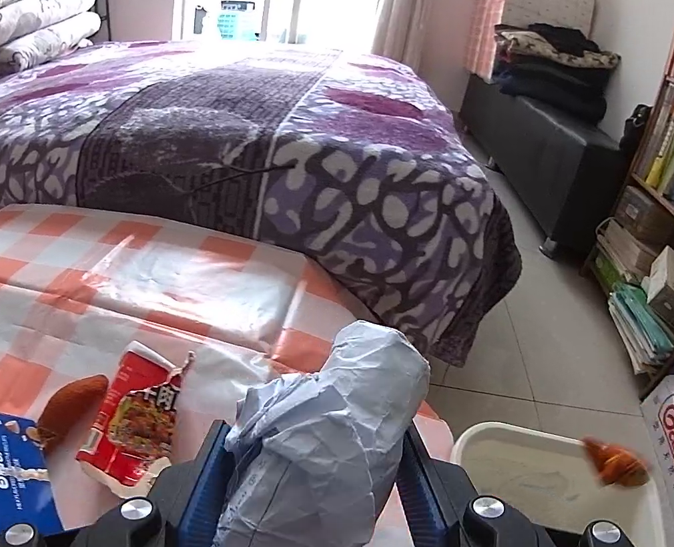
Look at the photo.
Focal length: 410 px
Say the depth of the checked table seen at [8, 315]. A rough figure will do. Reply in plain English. That's 28 cm.
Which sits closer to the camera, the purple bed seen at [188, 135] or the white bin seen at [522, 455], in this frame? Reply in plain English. I'd say the white bin.
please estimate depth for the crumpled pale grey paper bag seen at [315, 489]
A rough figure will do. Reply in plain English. Roughly 8 cm from the viewpoint.
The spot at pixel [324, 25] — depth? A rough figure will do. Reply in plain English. 218 cm, roughly.
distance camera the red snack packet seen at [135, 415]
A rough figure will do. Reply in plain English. The red snack packet seen at [135, 415] sits about 20 cm away.
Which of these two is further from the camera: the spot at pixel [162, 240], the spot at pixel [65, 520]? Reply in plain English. The spot at pixel [162, 240] is deeper.
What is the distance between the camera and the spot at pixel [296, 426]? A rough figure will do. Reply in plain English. Roughly 9 cm.
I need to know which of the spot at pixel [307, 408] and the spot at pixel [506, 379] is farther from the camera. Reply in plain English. The spot at pixel [506, 379].
